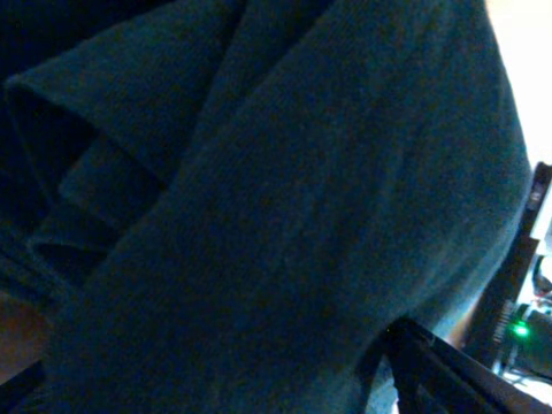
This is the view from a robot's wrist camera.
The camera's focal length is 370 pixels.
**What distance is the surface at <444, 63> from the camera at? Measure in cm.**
Maybe 8.7cm.

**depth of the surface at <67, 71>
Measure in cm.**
About 5.8cm from the camera.

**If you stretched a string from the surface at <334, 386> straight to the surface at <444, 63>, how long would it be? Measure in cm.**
Just about 7.6cm.

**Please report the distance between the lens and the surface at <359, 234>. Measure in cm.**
That's 7.7cm.

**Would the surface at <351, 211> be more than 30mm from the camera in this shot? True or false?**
True.

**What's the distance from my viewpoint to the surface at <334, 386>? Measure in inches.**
It's roughly 3.2in from the lens.

